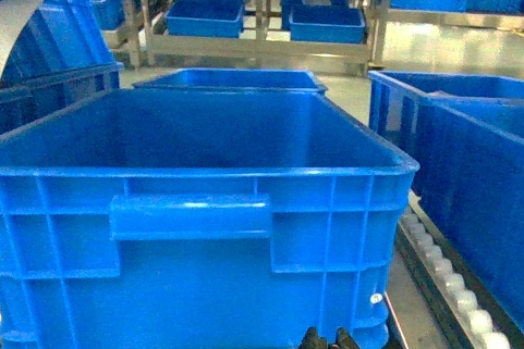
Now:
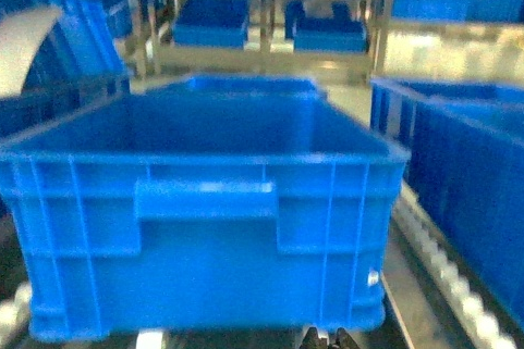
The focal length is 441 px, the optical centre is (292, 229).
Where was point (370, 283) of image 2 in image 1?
[373, 303]
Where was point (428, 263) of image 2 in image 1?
[433, 274]
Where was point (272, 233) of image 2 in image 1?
[266, 251]
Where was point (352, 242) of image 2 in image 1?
[354, 260]
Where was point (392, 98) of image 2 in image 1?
[393, 93]
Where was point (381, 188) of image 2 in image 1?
[386, 201]
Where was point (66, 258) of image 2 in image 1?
[37, 280]
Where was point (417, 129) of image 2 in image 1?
[419, 127]
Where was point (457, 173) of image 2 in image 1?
[463, 175]
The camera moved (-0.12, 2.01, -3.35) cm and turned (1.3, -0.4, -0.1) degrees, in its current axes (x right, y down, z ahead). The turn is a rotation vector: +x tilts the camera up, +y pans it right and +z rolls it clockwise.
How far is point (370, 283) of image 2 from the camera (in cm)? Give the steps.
Same point in image 1: (373, 303)
Lens distortion: small
Corrected for the turn = (373, 303) rotated by (-1.3, 0.4, 0.1) degrees = (376, 314)
Parallax in y = 314 - 283 = 31 px
Pixels from centre = 314 - 229 = 85 px
Depth = (focal length × move down - pixels from centre × move ahead) / parallax = (441 × 2.01 - 85 × (-3.35)) / 31 = (886.41 - (-284.75)) / 31 = 1171.16 / 31 = 37.8 cm
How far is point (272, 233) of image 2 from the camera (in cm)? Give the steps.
Same point in image 1: (266, 251)
Lens distortion: small
Corrected for the turn = (266, 251) rotated by (-1.3, 0.4, 0.1) degrees = (269, 261)
Parallax in y = 261 - 233 = 28 px
Pixels from centre = 261 - 229 = 32 px
Depth = (focal length × move down - pixels from centre × move ahead) / parallax = (441 × 2.01 - 32 × (-3.35)) / 28 = (886.41 - (-107.2)) / 28 = 993.61 / 28 = 35.5 cm
